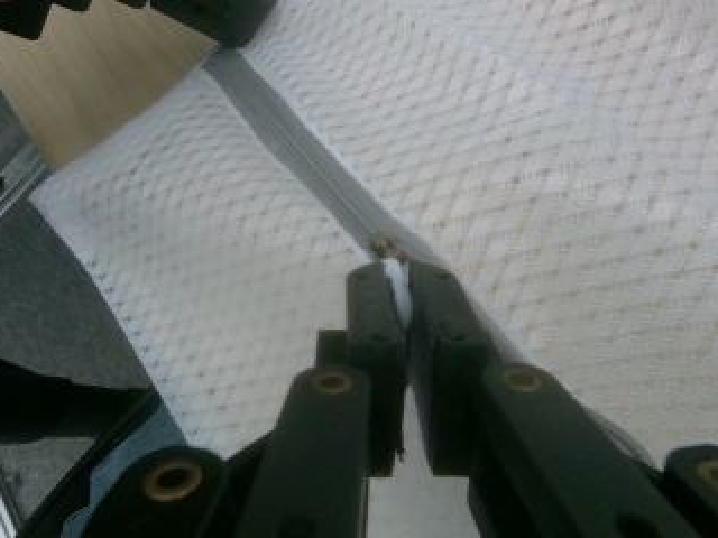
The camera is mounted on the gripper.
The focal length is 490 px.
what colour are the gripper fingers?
black

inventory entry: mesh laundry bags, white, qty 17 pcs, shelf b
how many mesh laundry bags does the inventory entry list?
17 pcs

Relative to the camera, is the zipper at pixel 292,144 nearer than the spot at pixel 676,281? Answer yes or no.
No

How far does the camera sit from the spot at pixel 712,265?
It's about 5.4 inches away.

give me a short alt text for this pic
gripper holding a mesh bag's zipper pull

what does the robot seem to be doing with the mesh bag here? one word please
zipping

